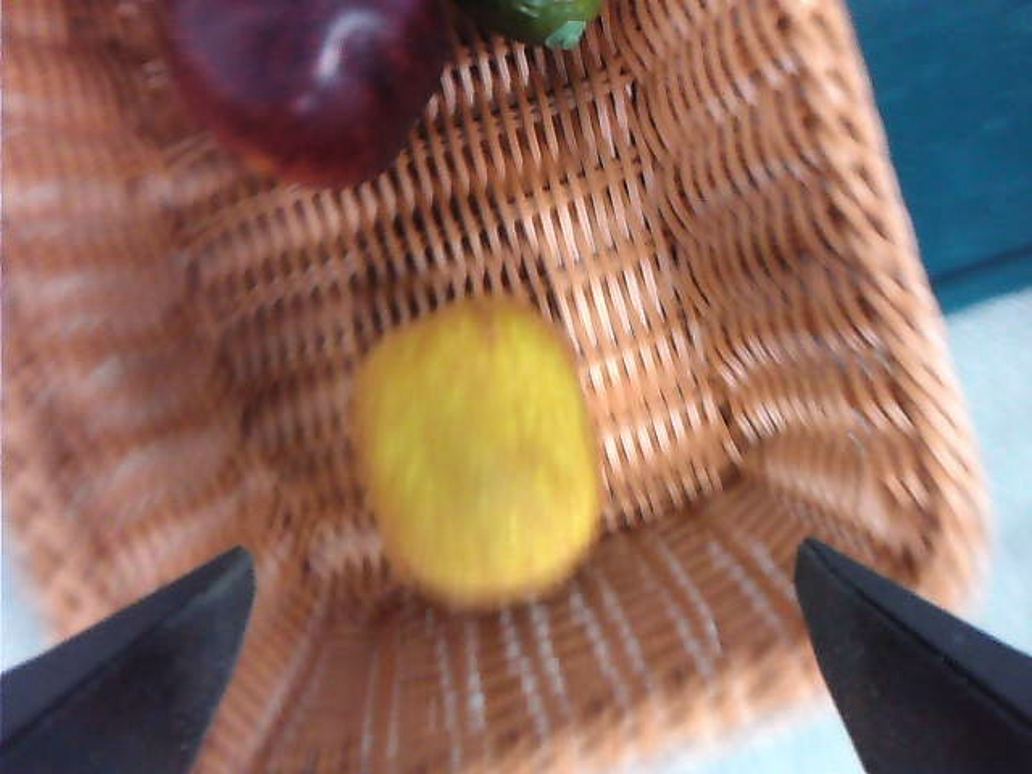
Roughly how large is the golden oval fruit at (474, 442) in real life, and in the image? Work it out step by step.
True size: about 7.0 cm
Edge pixels: (444, 308), (510, 602)
Apparent size = sqrt((510 - 444)^2 + (602 - 308)^2) = 301 px
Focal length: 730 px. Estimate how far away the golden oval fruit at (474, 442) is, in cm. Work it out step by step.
Distance = focal length * true size / apparent size = 730 * 7.0 / 301 = 17.0 cm
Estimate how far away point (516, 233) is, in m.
0.211
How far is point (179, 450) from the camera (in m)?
0.184
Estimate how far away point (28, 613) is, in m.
0.219
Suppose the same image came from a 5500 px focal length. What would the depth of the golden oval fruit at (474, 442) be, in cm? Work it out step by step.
Distance = focal length * true size / apparent size = 5500 * 7.0 / 301 = 127.9 cm
